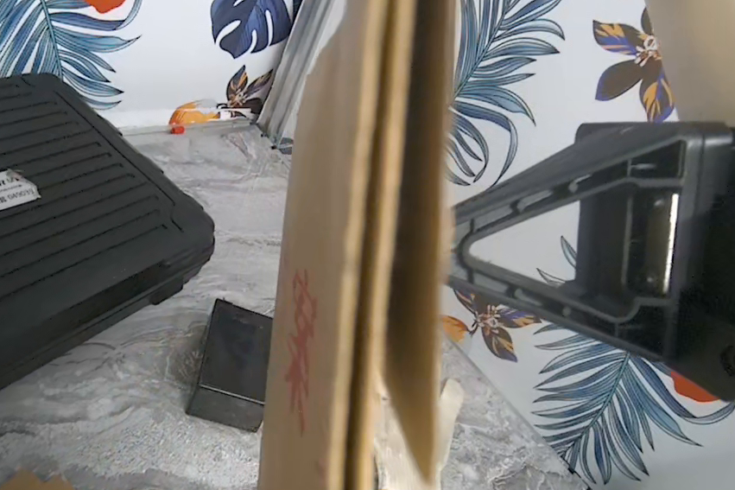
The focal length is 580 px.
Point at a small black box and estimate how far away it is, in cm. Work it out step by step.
Pixel: (228, 397)
Endpoints: (222, 423), (250, 311)
Apparent span = sqrt((250 - 222)**2 + (423 - 311)**2) = 115 px
True span ~ 10.5 cm
Depth = focal length * true span / apparent span = 580 * 10.5 / 115 = 53.0 cm
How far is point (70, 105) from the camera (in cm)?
61.8
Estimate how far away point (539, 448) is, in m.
0.695
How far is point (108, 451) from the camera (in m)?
0.469
